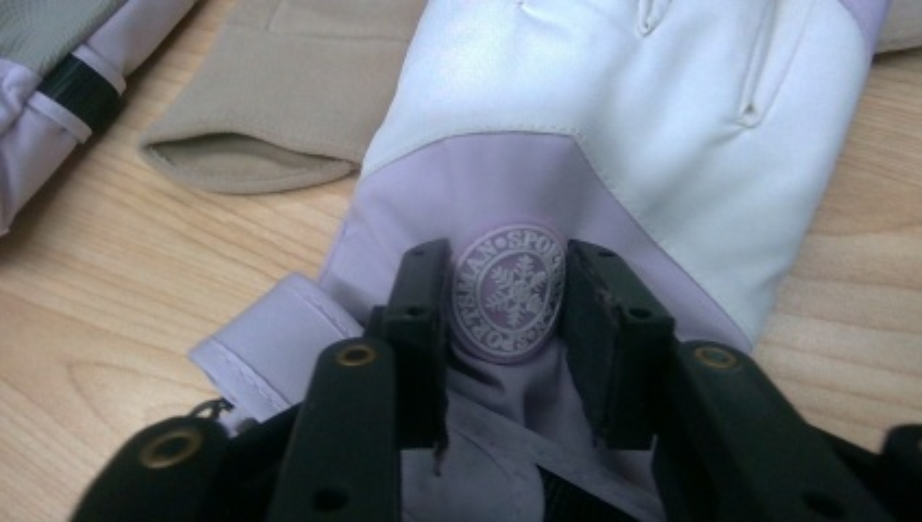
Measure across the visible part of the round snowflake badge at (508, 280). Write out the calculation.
Actual size ≈ 2.6 cm
Opposite edges: (508, 227), (508, 362)
Size in the image = 362 - 227 = 135 px
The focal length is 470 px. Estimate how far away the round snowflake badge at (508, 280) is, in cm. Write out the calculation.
Depth = focal length × actual size / size in the image = 470 × 2.6 / 135 = 9.1 cm
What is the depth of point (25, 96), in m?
0.143
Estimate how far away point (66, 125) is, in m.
0.151
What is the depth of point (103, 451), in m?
0.125
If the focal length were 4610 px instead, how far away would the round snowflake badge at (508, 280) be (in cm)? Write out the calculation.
Depth = focal length × actual size / size in the image = 4610 × 2.6 / 135 = 88.8 cm
